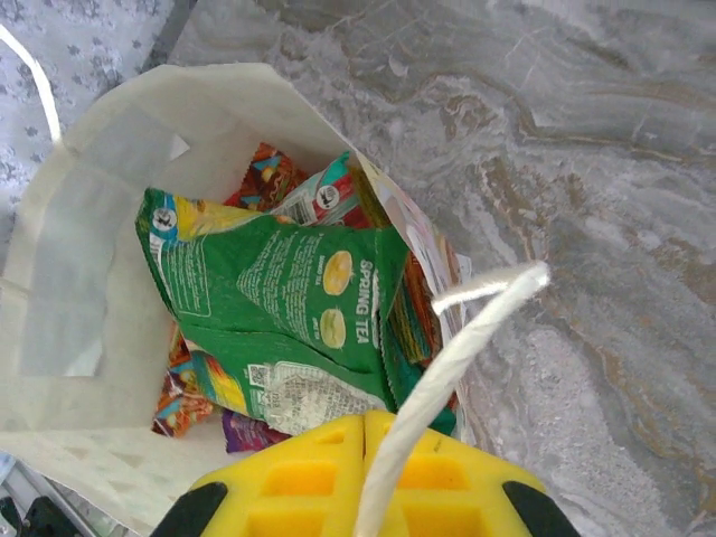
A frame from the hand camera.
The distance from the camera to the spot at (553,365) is 35.0 cm.
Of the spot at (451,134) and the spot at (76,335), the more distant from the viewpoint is the spot at (451,134).
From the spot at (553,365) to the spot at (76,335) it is 33.3 cm.
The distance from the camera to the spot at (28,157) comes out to 55.8 cm.
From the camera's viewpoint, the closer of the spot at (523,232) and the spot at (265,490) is the spot at (265,490).
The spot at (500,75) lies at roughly 41.5 cm from the camera.
